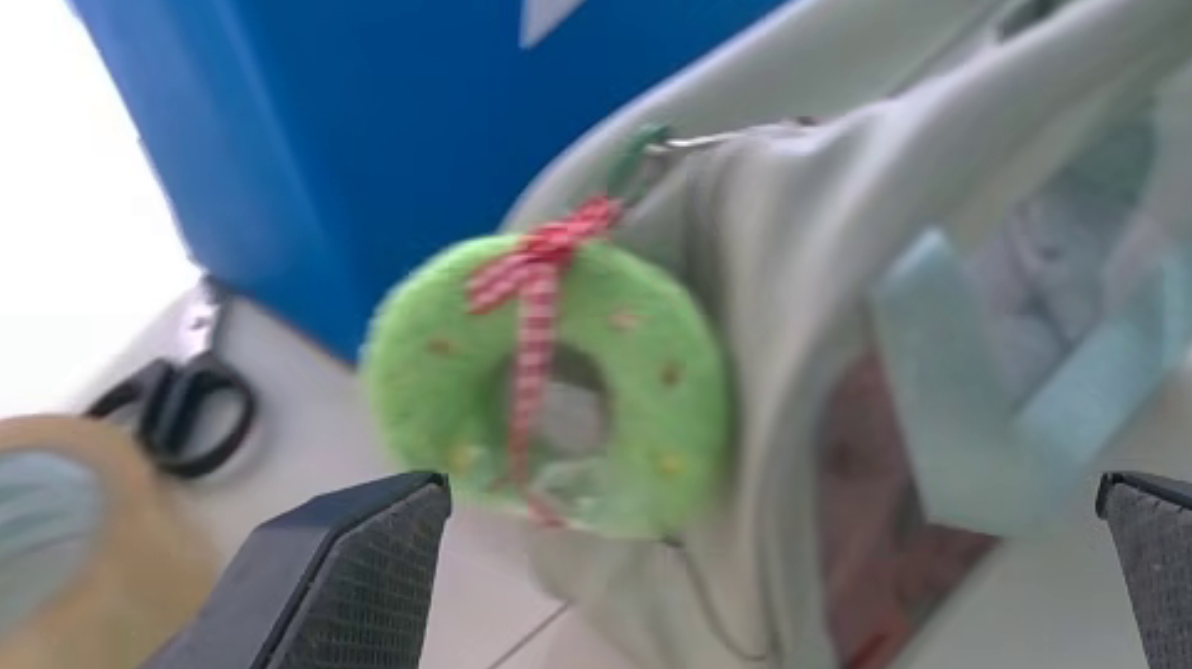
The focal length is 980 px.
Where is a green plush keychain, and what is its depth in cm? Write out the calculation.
Location: (484, 315)
Endpoints: (498, 236), (599, 532)
Size in pixels = √((599 - 498)² + (532 - 236)²) = 313 px
Actual size ≈ 5.8 cm
Distance = focal length · actual size / size in pixels = 980 · 5.8 / 313 = 18.2 cm
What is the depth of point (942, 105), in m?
0.19
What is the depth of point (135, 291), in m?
0.42
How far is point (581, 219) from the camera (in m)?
0.18
